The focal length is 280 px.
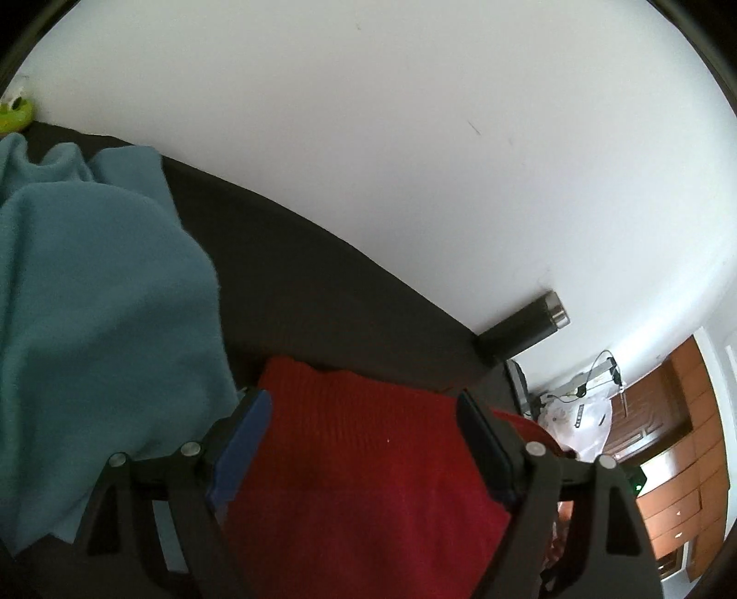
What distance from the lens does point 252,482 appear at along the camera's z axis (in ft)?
0.39

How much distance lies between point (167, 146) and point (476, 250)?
37.2 centimetres

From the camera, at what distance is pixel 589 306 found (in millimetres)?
502

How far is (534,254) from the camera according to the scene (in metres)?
0.35

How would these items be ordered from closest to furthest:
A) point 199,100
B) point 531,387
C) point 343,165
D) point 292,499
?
point 292,499, point 199,100, point 343,165, point 531,387

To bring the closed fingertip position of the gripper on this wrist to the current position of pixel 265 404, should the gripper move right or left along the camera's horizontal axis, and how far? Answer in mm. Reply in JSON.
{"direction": "left", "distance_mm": 40}

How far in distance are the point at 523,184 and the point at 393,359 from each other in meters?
0.25

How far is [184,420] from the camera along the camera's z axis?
0.10m

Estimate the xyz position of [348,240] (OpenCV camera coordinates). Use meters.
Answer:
(-0.013, -0.081, 0.306)

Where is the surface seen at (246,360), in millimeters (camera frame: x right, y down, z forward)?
(-75, 31, 173)

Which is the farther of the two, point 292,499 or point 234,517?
point 292,499

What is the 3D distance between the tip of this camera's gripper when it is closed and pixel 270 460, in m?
0.07

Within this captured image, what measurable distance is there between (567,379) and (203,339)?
4.031 feet

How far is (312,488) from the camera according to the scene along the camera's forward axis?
0.13 metres

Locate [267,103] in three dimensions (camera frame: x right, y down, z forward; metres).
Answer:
(-0.075, -0.170, 0.172)

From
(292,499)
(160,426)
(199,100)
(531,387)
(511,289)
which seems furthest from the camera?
(531,387)

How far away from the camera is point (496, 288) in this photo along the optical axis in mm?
411

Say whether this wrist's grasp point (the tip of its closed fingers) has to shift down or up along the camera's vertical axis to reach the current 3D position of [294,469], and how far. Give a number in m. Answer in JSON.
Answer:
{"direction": "down", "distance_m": 0.051}

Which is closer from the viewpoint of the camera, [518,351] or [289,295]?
[289,295]

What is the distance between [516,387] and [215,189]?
2.140 feet

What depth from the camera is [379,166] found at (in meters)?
0.24

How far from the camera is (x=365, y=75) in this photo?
164mm

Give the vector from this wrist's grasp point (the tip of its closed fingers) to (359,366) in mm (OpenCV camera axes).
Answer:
(-1, 12, 116)

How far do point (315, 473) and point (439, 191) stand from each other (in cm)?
27.3

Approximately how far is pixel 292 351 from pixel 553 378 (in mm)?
1130

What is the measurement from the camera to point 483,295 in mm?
423

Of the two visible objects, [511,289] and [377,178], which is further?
[511,289]
